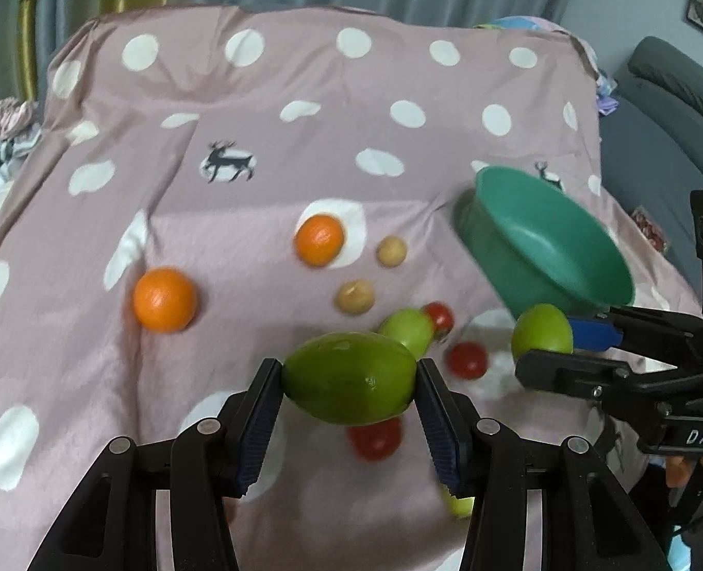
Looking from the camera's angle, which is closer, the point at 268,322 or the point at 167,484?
the point at 167,484

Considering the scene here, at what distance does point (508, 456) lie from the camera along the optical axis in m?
0.06

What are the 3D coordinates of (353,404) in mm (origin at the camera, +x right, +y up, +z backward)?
(1, -39, -100)

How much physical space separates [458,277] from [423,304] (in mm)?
39

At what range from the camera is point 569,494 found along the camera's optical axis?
4.7 centimetres

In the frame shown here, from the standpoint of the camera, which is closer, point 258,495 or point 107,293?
point 258,495

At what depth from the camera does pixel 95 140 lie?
0.32 m

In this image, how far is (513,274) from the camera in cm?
22.5

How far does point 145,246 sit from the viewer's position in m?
0.21

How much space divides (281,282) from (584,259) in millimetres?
352

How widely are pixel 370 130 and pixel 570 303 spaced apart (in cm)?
39.5

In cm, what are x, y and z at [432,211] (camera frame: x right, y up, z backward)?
(8.0, 7.3, -30.2)

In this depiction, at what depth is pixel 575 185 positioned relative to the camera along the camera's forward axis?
53.8 centimetres

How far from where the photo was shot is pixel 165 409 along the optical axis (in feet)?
0.53

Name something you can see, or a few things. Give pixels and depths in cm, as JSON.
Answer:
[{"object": "bedspread", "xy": [250, 179], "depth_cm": 32.6}, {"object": "long green fruit", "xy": [350, 378], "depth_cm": 10.0}]

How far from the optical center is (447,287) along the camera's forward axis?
260mm

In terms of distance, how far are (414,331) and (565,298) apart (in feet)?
0.39

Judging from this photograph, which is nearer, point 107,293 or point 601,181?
point 107,293
